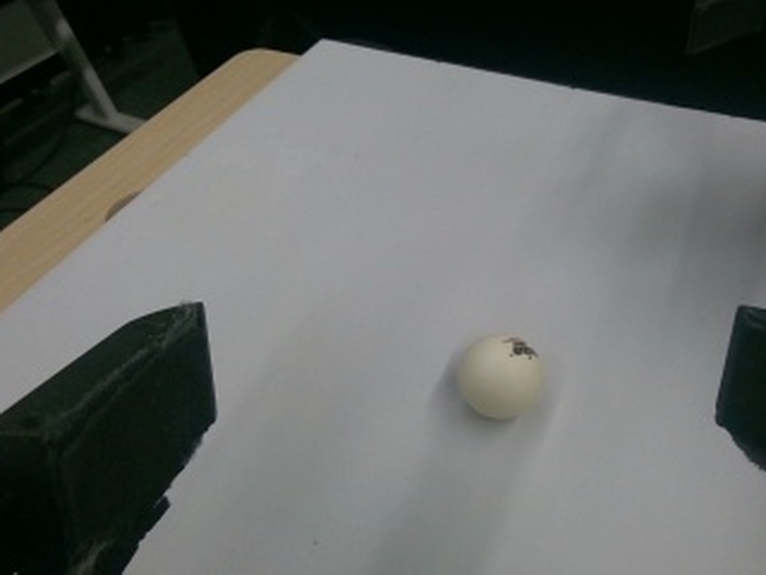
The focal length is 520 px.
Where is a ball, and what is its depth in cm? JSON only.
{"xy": [499, 374], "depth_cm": 23.1}
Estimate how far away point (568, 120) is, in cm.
40.7
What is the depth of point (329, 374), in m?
0.28
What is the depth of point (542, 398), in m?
0.26
